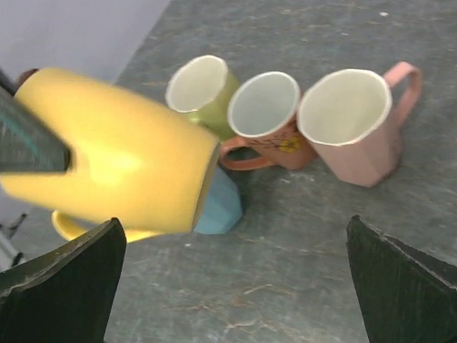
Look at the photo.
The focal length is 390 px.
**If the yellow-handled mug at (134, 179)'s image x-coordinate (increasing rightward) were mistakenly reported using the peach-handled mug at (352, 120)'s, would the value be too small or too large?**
too large

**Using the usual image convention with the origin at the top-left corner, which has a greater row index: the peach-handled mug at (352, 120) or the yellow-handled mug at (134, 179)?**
the yellow-handled mug

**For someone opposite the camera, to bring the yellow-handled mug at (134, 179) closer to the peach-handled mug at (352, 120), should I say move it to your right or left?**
left

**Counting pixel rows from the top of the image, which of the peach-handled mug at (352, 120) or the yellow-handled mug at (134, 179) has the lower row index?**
the peach-handled mug

